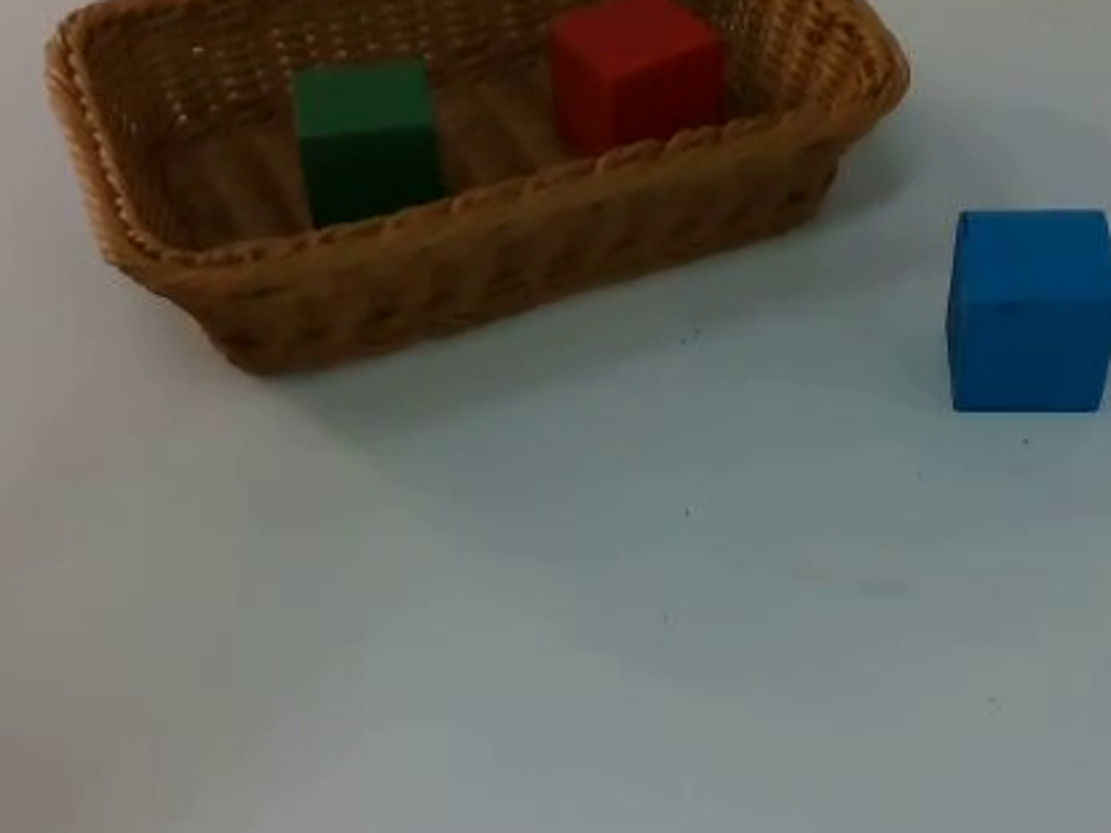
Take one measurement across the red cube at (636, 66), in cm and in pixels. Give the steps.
Physical span ≈ 6.7 cm
Opposite edges: (554, 86), (721, 46)
Span in pixels = √((721 - 554)² + (86 - 46)²) = 172 px
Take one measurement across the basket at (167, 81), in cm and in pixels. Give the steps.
Physical span ≈ 29.0 cm
Opposite edges: (88, 215), (875, 18)
Span in pixels = √((875 - 88)² + (215 - 18)²) = 811 px
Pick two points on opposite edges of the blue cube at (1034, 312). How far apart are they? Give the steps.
Physical span ≈ 6.6 cm
Opposite edges: (1034, 212), (1034, 411)
Span in pixels = 411 - 212 = 199 px
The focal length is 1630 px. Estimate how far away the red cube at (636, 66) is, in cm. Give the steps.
Distance = focal length · physical span / span in pixels = 1630 · 6.7 / 172 = 63.5 cm
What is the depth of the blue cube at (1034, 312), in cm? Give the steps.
Distance = focal length · physical span / span in pixels = 1630 · 6.6 / 199 = 54.1 cm
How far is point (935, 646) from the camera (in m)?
0.497
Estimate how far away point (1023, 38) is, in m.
0.718
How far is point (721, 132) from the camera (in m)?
0.565
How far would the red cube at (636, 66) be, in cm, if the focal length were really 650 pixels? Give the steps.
Distance = focal length · physical span / span in pixels = 650 · 6.7 / 172 = 25.3 cm
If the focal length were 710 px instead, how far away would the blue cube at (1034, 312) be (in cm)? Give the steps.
Distance = focal length · physical span / span in pixels = 710 · 6.6 / 199 = 23.5 cm
